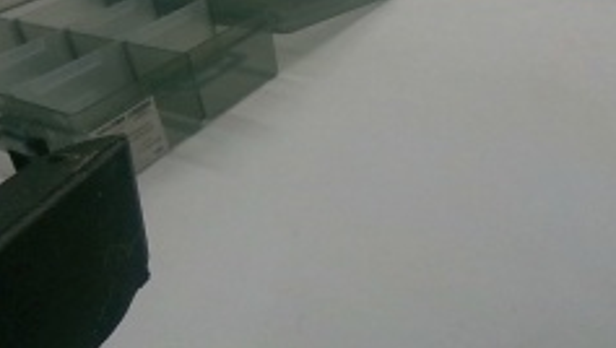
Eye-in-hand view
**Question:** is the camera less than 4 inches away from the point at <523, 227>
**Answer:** No

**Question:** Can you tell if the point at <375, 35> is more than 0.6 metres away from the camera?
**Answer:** No

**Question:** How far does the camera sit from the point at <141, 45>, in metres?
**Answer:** 0.298 metres

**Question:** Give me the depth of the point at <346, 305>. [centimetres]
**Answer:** 19.1 centimetres

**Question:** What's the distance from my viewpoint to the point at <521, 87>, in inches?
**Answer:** 11.3 inches

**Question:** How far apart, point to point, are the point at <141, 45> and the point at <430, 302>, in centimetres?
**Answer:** 19.9 centimetres

